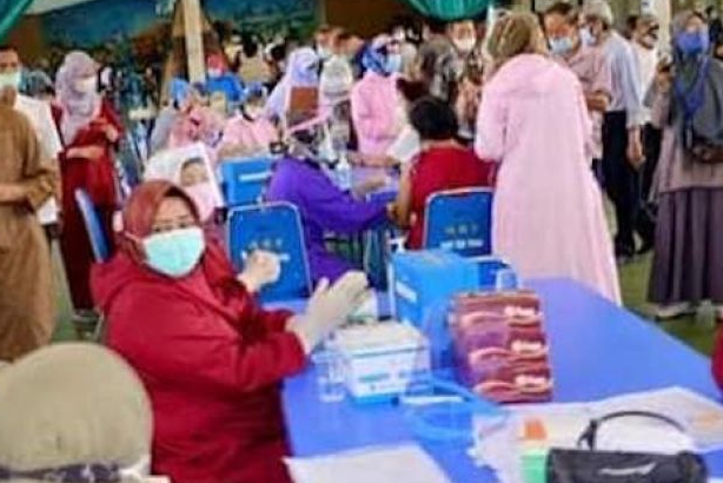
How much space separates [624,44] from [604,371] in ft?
18.2

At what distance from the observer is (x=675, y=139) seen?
5.94m

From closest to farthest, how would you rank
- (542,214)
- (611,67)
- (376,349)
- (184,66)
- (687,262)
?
(376,349), (542,214), (687,262), (611,67), (184,66)

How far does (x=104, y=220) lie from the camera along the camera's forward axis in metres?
6.33

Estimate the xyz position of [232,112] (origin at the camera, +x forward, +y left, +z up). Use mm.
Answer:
(7920, 752, 753)

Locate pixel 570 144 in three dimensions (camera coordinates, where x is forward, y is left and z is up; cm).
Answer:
(476, -71, 33)

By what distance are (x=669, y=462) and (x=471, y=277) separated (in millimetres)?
1012

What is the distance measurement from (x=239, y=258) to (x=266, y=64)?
310 inches

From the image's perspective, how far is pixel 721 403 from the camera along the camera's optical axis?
2.37m

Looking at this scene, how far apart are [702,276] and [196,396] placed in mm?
3777

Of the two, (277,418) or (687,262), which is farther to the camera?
(687,262)

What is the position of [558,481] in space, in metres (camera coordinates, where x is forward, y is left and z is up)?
(1.76, -0.25, -0.30)

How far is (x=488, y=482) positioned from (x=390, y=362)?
0.48 metres

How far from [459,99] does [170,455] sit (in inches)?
162

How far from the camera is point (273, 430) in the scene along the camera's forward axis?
9.03 feet

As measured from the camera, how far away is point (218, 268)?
2.92 m

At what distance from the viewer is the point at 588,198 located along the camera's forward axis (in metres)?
4.79

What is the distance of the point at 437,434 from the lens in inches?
90.4

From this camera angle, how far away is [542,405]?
241cm

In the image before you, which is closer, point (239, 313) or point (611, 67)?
point (239, 313)

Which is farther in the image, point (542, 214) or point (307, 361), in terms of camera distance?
point (542, 214)

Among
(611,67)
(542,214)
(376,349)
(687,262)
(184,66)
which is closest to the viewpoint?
(376,349)

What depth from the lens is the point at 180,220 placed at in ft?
9.09
